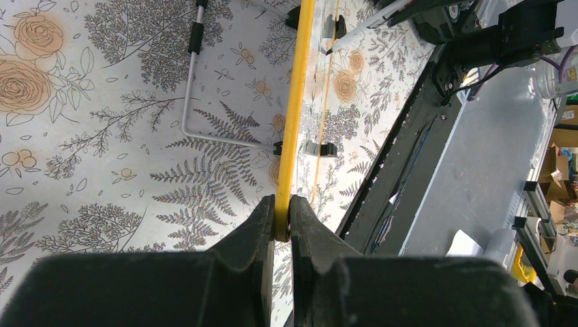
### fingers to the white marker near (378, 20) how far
Looks like 6.7 inches.

